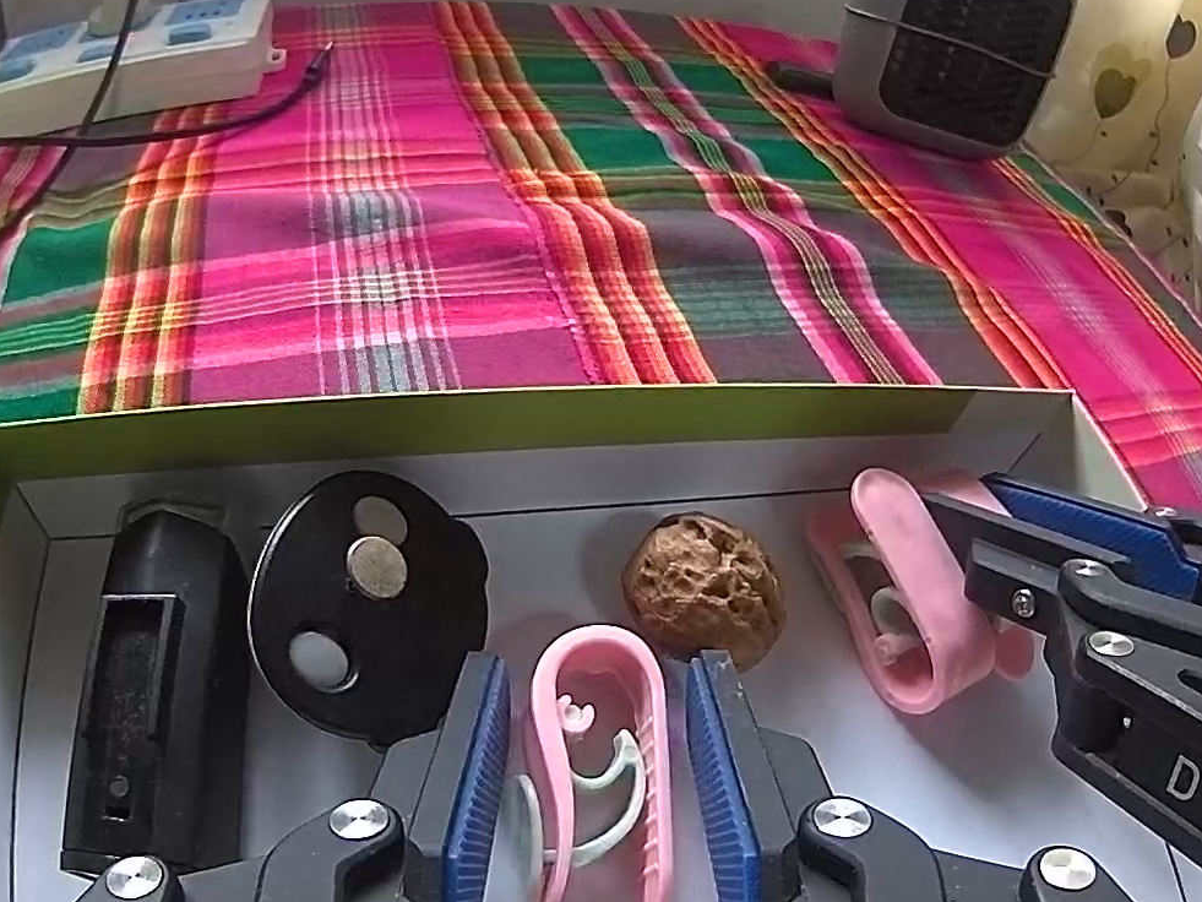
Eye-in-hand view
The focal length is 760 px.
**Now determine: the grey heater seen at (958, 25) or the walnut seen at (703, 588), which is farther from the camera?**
grey heater

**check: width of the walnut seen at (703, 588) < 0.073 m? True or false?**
True

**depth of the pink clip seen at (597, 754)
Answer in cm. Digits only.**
11.5

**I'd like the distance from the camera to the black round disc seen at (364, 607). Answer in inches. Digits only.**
4.4

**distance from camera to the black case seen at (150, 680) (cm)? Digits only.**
9.7

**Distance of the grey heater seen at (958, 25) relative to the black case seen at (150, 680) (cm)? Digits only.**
38.2

